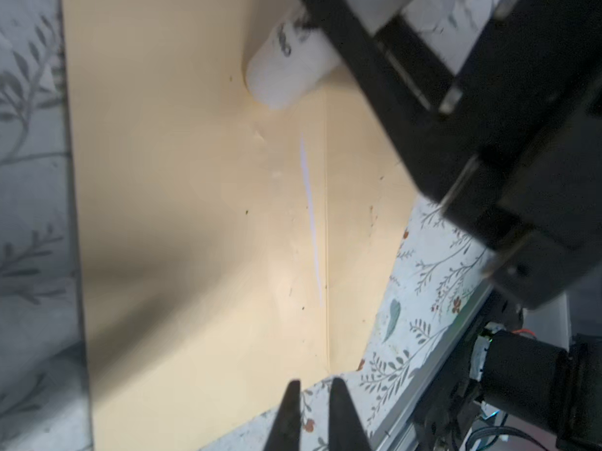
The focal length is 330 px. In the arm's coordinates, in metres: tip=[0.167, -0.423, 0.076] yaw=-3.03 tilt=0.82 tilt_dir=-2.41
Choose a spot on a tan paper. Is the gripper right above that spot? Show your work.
Tan paper: pixel (209, 245)
Going straight down, the gripper lands at: (217, 336)
Error right in the picture: about -0.004 m
Error up in the picture: about 0.037 m
Picture right, in the arm's axes = (cos(yaw), sin(yaw)) = (cos(-3.03), sin(-3.03)) = (-0.994, -0.111)
Picture up, in the arm's axes = (-sin(yaw), cos(yaw)) = (0.111, -0.994)
Move = error right * picture right + error up * picture up = -0.004 * (-0.994, -0.111) + 0.037 * (0.111, -0.994) = (0.008, -0.036) m
New position = tip + move = (0.167, -0.423) + (0.008, -0.036) = (0.175, -0.459) m
Distance to move = sqrt(0.008^2 + (-0.036)^2) = 0.037 m
Lined up (within 0.02 m)? 0.037 >= 0.02, so no
